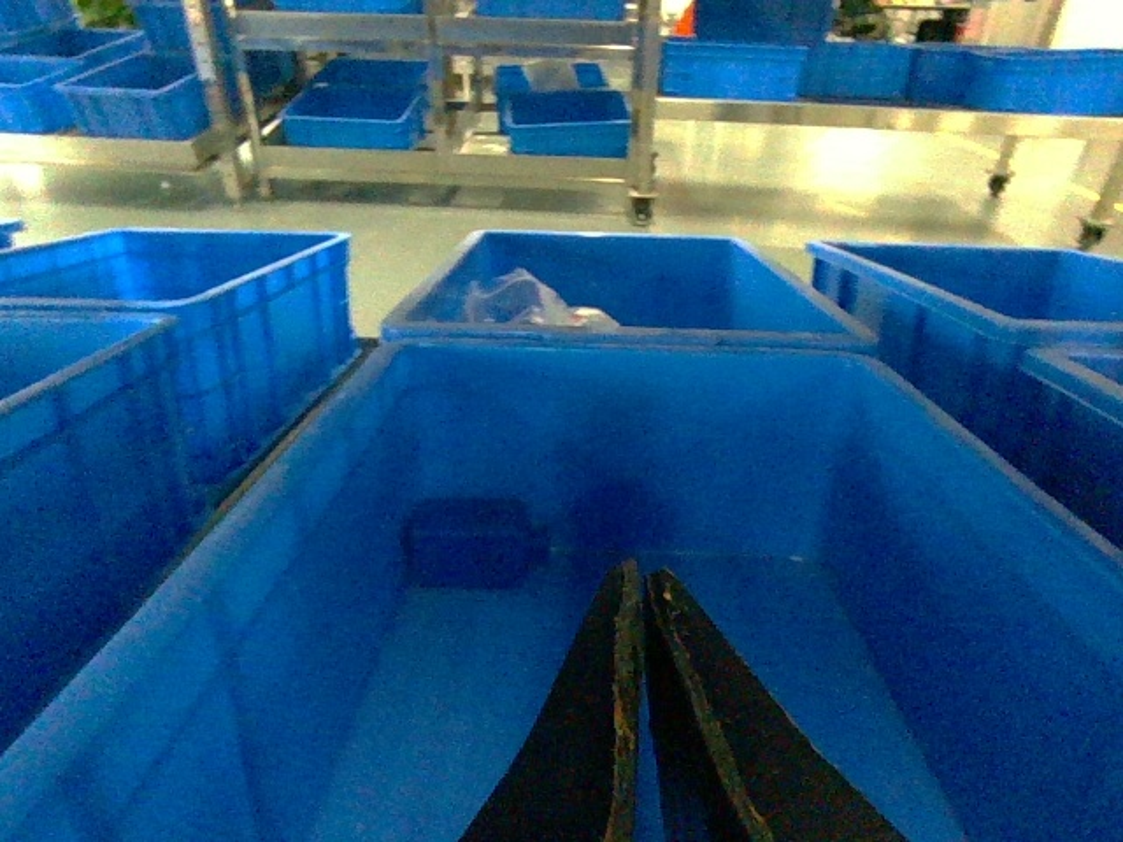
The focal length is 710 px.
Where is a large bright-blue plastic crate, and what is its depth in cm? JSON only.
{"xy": [723, 302], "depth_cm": 87.5}
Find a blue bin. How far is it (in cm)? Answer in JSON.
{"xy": [99, 509], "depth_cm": 41.5}
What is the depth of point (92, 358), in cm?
41.1
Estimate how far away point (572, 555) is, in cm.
50.1
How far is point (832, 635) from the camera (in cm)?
43.0
